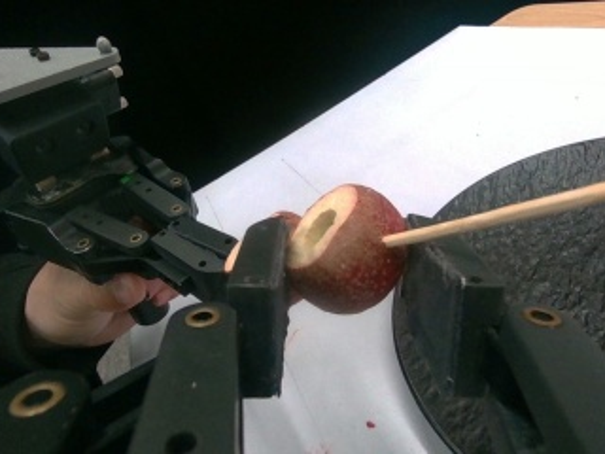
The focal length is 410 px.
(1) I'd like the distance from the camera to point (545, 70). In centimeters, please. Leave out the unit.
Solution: 35.9
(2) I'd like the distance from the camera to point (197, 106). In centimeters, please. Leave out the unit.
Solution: 65.8
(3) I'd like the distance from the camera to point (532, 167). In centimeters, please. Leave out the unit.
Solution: 24.2
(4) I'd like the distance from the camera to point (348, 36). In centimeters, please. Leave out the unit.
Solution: 67.8
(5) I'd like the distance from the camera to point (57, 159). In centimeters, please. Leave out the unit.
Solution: 18.3
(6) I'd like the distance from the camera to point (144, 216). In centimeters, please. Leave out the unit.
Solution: 18.7
